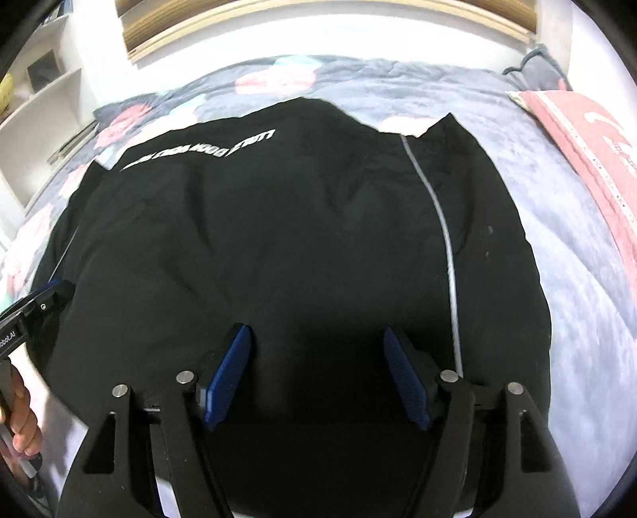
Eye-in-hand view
Question: Say the depth of the point at (151, 106).
Answer: 58.8 centimeters, roughly.

Question: Say the depth of the point at (372, 287).
Answer: 11.5 centimeters, roughly.

Question: Say the depth of the point at (329, 71).
Answer: 46.7 centimeters, roughly.

Question: Say the depth of the point at (263, 343).
Answer: 10.7 centimeters, roughly.

Question: Say the depth of the point at (282, 369).
Answer: 10.1 centimeters, roughly.

Question: Say the depth of the point at (200, 101).
Answer: 46.1 centimeters, roughly.

Question: the depth at the point at (338, 213)?
Answer: The camera is 13.6 centimeters from the point at (338, 213).

Question: Tell me how far it is between the point at (372, 287) and the point at (263, 343).
Answer: Roughly 5.7 centimeters in a straight line.

